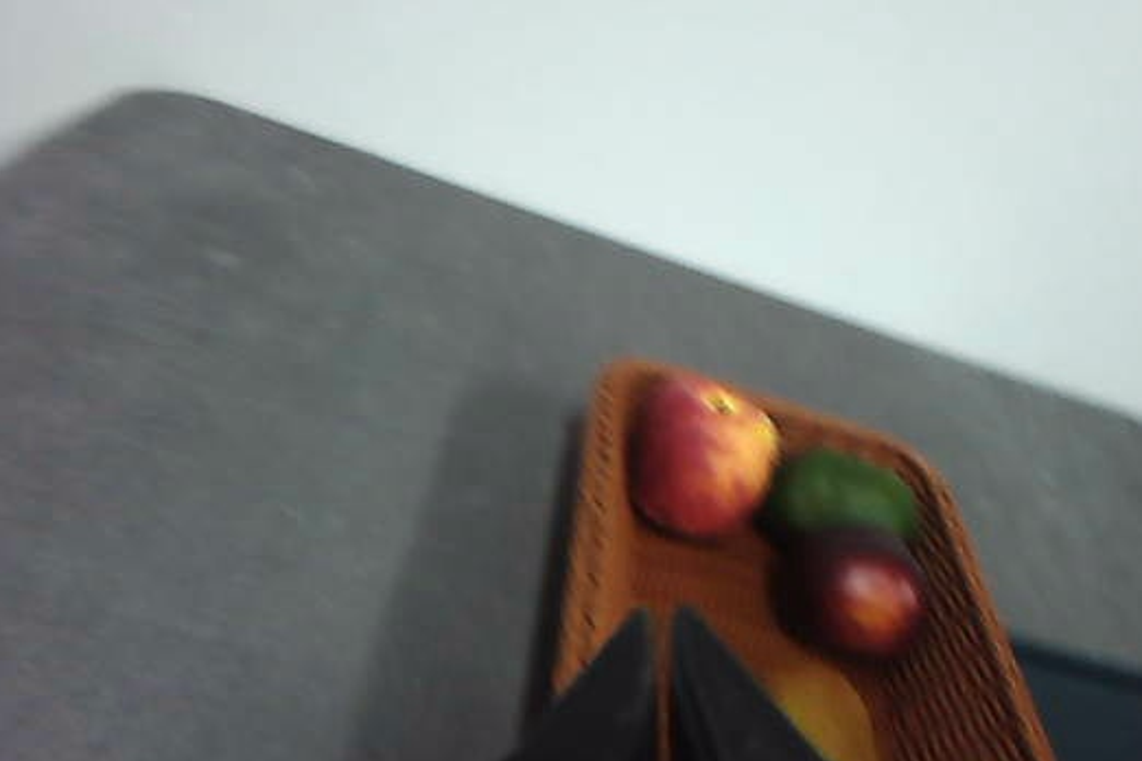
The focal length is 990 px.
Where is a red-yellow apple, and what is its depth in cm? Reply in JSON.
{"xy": [701, 453], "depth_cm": 45.0}
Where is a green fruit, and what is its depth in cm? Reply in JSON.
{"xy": [838, 493], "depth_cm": 48.4}
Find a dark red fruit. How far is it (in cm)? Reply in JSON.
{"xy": [863, 593], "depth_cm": 42.8}
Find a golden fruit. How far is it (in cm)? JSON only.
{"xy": [823, 711], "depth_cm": 35.8}
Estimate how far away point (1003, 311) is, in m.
0.830
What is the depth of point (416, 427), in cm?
49.8
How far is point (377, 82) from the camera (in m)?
0.705
